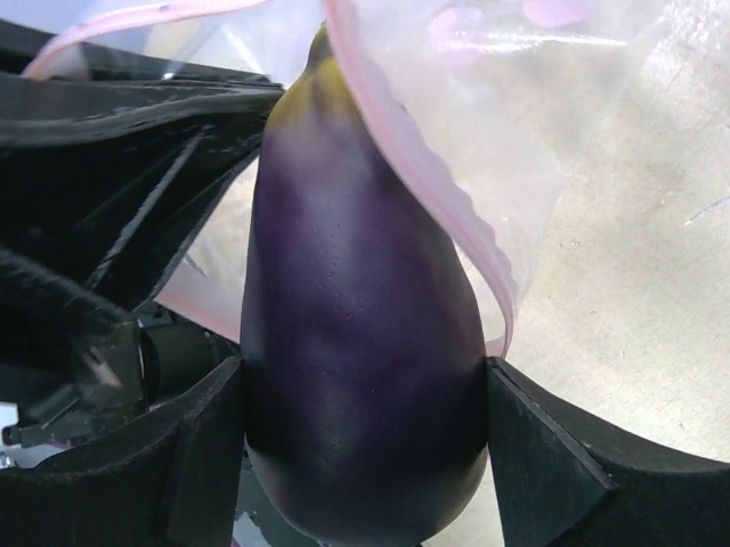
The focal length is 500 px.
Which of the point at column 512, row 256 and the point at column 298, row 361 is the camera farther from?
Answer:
point at column 512, row 256
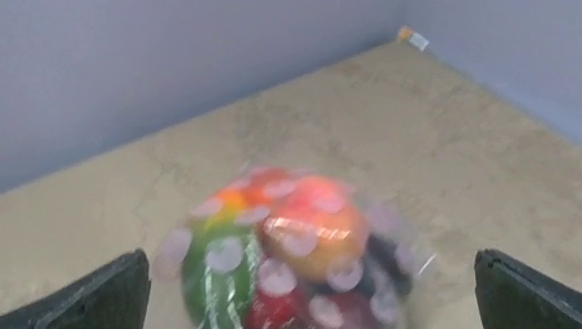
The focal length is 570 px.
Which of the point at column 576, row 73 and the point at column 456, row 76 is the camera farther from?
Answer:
point at column 456, row 76
